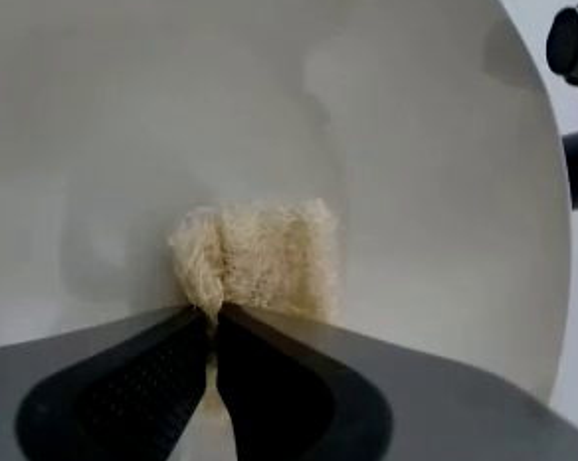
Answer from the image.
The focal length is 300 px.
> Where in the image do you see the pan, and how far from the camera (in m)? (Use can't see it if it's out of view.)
<64, 18>, 0.061 meters
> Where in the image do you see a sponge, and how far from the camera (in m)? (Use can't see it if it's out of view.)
<258, 252>, 0.120 meters
